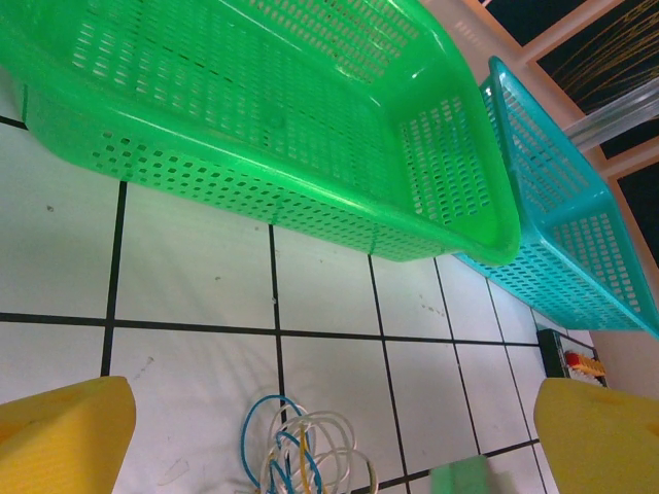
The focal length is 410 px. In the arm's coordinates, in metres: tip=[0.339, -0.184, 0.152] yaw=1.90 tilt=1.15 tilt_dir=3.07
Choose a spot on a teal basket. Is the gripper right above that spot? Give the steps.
Teal basket: pixel (575, 270)
Spot straight below the gripper: (128, 443)
Error right in the image ≈ 0.327 m
Error up in the image ≈ 0.160 m
Image right, in the arm's axes = (cos(yaw), sin(yaw)) = (cos(1.90), sin(1.90)) = (-0.323, 0.946)
Image up, in the arm's axes = (-sin(yaw), cos(yaw)) = (-0.946, -0.323)
Move = error right * image right + error up * image up = 0.327 * (-0.323, 0.946) + 0.160 * (-0.946, -0.323) = (-0.257, 0.258) m
New position = tip + move = (0.339, -0.184) + (-0.257, 0.258) = (0.082, 0.074) m
Distance to move = sqrt((-0.257)^2 + 0.258^2) = 0.364 m
Lined up (within 0.02 m)? 0.364 >= 0.02, so no
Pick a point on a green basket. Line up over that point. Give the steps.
Green basket: pixel (327, 118)
Spot straight below the gripper: (128, 443)
Error right in the image ≈ 0.106 m
Error up in the image ≈ 0.282 m
Image right, in the arm's axes = (cos(yaw), sin(yaw)) = (cos(1.90), sin(1.90)) = (-0.323, 0.946)
Image up, in the arm's axes = (-sin(yaw), cos(yaw)) = (-0.946, -0.323)
Move = error right * image right + error up * image up = 0.106 * (-0.323, 0.946) + 0.282 * (-0.946, -0.323) = (-0.301, 0.009) m
New position = tip + move = (0.339, -0.184) + (-0.301, 0.009) = (0.038, -0.175) m
Distance to move = sqrt((-0.301)^2 + 0.009^2) = 0.301 m
Lined up before moving (within 0.02 m)? 0.301 >= 0.02, so no
